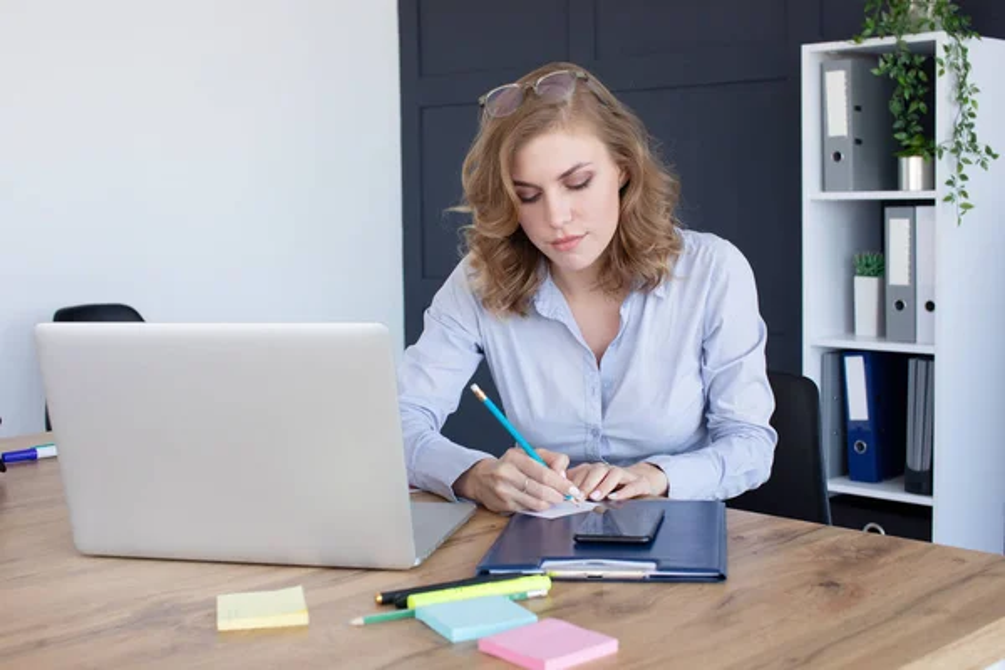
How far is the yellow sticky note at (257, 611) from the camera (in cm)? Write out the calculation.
Opposite edges: (215, 615), (307, 606)
Actual size ≈ 9.0 cm
Apparent size = sqrt((307 - 215)^2 + (615 - 606)^2) = 92 px
Focal length ≈ 1270 px
Depth = focal length * actual size / apparent size = 1270 * 9.0 / 92 = 124.2 cm
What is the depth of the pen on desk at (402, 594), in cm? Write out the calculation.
Opposite edges: (375, 602), (509, 579)
Actual size ≈ 13.7 cm
Apparent size = sqrt((509 - 375)^2 + (602 - 579)^2) = 136 px
Depth = focal length * actual size / apparent size = 1270 * 13.7 / 136 = 127.9 cm
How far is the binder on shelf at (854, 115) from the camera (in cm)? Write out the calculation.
Opposite edges: (856, 55), (859, 191)
Actual size ≈ 35.6 cm
Apparent size = sqrt((859 - 856)^2 + (191 - 55)^2) = 136 px
Depth = focal length * actual size / apparent size = 1270 * 35.6 / 136 = 332.4 cm
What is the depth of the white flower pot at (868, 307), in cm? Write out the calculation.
Opposite edges: (868, 276), (868, 338)
Actual size ≈ 16.6 cm
Apparent size = 338 - 276 = 62 px
Depth = focal length * actual size / apparent size = 1270 * 16.6 / 62 = 340.0 cm
